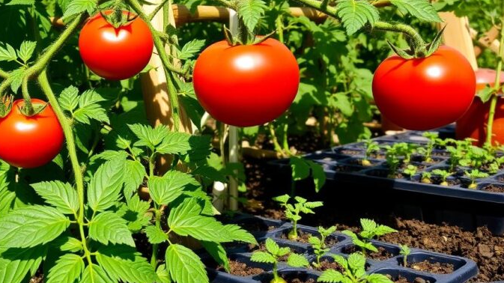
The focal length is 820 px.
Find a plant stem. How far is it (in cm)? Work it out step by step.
Location: (70, 153)
Endpoints: (46, 71), (90, 263)
Apparent span = √((90 − 46)² + (263 − 71)²) = 197 px
Real span ≈ 16.4 cm
Distance from the camera = focal length × real span ÷ apparent span = 820 × 16.4 ÷ 197 = 68.3 cm
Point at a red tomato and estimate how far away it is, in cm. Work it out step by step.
Location: (246, 81)
Endpoints: (193, 84), (299, 78)
Apparent span = √((299 − 193)² + (84 − 78)²) = 106 px
Real span ≈ 8.1 cm
Distance from the camera = focal length × real span ÷ apparent span = 820 × 8.1 ÷ 106 = 62.7 cm
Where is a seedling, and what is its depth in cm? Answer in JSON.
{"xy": [358, 280], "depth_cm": 74.8}
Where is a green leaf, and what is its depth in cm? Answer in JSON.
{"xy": [22, 230], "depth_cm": 62.1}
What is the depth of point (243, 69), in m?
0.62
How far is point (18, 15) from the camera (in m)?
0.86
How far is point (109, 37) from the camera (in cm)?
68.8
